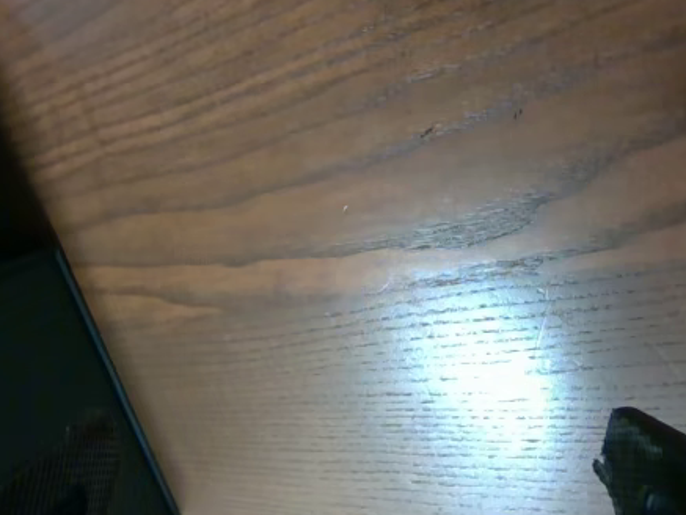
[request] Say the depth of pixel column 280, row 63.
[reply] 0.176 meters.
[request] Okay, how far behind pixel column 295, row 187 does pixel column 101, row 247 sit?
[reply] 0.056 meters.
[request] What is the direct line distance between pixel column 645, row 485 and pixel column 295, row 187?
[reply] 0.144 meters.
[request] Compute the depth of pixel column 645, row 485 in camera coordinates.
[reply] 0.081 meters.
